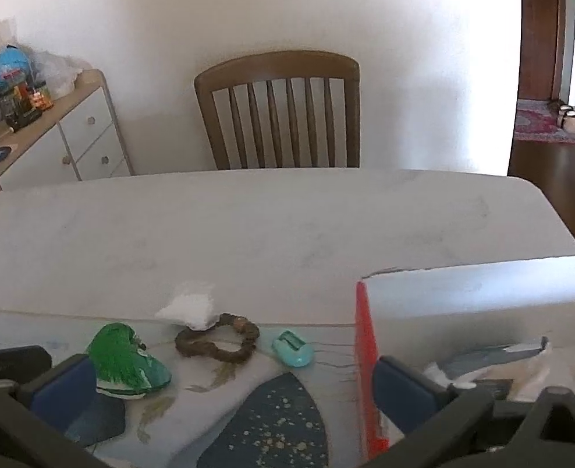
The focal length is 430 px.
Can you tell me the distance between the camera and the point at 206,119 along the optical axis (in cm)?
117.0

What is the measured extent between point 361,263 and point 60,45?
1.219 m

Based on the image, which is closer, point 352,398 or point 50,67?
point 352,398

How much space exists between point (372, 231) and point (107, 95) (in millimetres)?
1076

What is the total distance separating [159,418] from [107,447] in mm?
53

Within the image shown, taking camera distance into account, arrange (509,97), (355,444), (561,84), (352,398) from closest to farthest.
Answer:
(355,444)
(352,398)
(509,97)
(561,84)

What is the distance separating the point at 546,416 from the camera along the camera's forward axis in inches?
2.81

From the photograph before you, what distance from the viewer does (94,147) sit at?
116.1 centimetres

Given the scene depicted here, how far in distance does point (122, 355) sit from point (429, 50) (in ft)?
3.762

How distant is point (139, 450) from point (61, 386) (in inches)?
10.37

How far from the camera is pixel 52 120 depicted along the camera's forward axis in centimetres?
97.6

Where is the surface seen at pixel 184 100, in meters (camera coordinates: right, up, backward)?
(-0.308, 0.414, -1.265)

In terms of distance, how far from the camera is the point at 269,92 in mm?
1184

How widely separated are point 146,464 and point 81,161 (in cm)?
99.3

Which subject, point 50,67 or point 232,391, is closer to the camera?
point 232,391

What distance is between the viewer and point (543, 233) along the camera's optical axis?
1.554 ft

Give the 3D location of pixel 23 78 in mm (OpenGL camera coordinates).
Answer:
(-769, 479, -1059)

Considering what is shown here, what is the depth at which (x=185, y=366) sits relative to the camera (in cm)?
37.6

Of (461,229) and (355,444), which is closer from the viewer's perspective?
(355,444)

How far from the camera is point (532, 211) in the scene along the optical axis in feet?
1.669

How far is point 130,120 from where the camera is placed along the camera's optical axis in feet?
4.299

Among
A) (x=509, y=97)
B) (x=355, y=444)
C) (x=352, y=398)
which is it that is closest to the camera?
(x=355, y=444)

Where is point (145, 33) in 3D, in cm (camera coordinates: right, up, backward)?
(-40.2, 59.7, -113.1)
